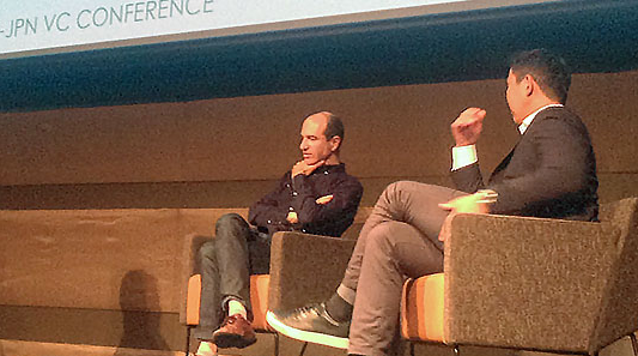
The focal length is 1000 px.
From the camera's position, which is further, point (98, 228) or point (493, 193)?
point (98, 228)

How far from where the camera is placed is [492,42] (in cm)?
374

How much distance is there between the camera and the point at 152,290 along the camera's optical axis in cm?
464

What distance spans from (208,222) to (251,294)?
0.90m

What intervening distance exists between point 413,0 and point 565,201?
4.38 feet

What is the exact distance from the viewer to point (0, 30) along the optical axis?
4.60m

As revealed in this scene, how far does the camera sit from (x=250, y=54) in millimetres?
4071

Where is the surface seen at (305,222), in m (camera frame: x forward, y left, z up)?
(3.59, 0.05, -0.16)

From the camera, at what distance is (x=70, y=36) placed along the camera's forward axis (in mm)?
4408

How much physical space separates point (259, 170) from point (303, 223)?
879 millimetres

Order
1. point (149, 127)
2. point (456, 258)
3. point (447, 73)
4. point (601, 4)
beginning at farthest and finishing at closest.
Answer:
1. point (149, 127)
2. point (447, 73)
3. point (601, 4)
4. point (456, 258)

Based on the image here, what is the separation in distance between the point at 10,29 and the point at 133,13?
0.69 metres

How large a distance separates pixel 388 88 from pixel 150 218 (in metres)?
1.35

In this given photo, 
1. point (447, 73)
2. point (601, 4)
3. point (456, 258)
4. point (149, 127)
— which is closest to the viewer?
point (456, 258)

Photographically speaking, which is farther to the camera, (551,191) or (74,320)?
(74,320)

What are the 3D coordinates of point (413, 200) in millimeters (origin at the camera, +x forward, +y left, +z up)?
(2800, -266, -64)

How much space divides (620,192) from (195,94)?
198 cm

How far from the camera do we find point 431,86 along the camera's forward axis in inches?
159

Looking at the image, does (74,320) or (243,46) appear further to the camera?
(74,320)

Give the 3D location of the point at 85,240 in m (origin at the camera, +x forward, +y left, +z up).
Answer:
(4.86, 1.14, -0.30)

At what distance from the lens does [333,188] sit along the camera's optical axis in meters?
3.65

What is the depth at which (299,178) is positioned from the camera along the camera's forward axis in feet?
12.3

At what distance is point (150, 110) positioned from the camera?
4.73 meters
